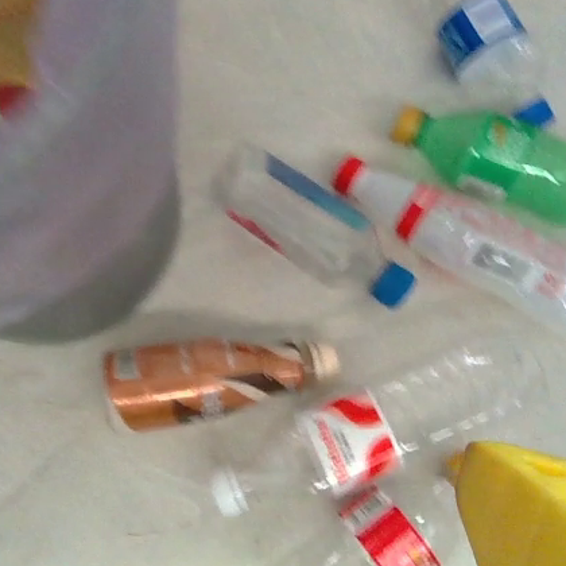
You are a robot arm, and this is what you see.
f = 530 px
1. Is a rightward sweep from the image centre the one that risks meeting the green bottle located at [516, 163]? Return JSON.
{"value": "yes"}
2. If a laser pointer's dot moved from the amber-brown bottle located at [206, 380] to the green bottle located at [516, 163] on a screen displaying this picture, would it travel left or right? Return JSON.
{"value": "right"}
